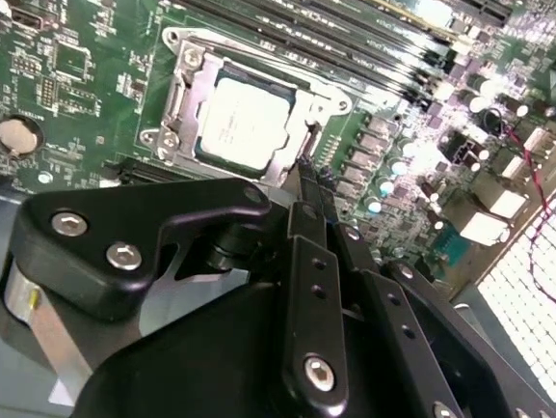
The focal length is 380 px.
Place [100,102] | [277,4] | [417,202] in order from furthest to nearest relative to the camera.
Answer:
[417,202] → [100,102] → [277,4]

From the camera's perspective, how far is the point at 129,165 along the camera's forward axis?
216 millimetres

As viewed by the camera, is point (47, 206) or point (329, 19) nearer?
point (47, 206)

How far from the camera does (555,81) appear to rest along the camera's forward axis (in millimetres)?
203

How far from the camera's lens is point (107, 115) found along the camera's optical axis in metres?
0.207

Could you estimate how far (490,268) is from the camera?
8.88 inches

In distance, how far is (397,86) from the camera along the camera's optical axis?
201mm

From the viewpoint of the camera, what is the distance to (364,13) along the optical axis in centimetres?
18.2

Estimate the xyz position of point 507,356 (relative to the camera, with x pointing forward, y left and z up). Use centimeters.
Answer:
(19.6, -11.9, -7.7)

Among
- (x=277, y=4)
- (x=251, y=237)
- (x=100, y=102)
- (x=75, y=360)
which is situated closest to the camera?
(x=75, y=360)

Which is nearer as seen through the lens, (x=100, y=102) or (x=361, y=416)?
(x=361, y=416)

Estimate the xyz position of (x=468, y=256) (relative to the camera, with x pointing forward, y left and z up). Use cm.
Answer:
(24.3, -12.2, -3.0)

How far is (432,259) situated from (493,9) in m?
0.156

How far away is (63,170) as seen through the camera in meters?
0.224

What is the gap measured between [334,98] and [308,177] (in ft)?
0.241

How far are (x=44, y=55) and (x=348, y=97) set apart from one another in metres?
0.157

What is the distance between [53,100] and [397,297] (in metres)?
0.201

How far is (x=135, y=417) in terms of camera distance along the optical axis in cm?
5.1

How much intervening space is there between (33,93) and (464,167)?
0.247 m

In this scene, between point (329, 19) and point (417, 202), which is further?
point (417, 202)

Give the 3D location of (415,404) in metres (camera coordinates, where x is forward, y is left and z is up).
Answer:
(0.065, -0.024, -0.033)

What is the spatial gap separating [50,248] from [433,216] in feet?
0.738

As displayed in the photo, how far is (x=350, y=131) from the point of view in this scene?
0.710 ft
